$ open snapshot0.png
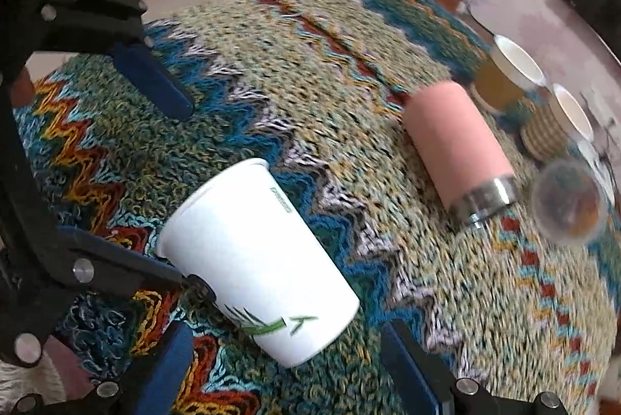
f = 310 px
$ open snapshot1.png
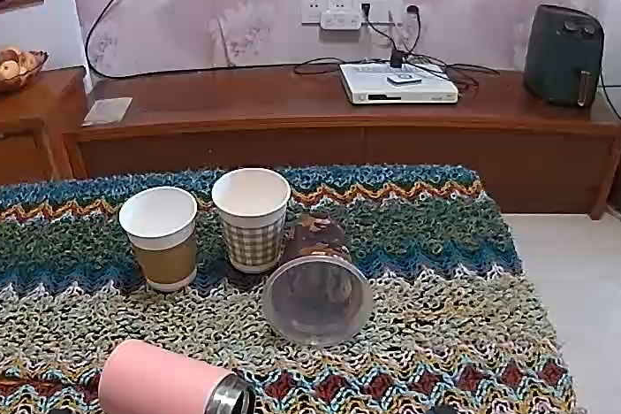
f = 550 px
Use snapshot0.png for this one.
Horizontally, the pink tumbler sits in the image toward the right.
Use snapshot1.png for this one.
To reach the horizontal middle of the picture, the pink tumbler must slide right.
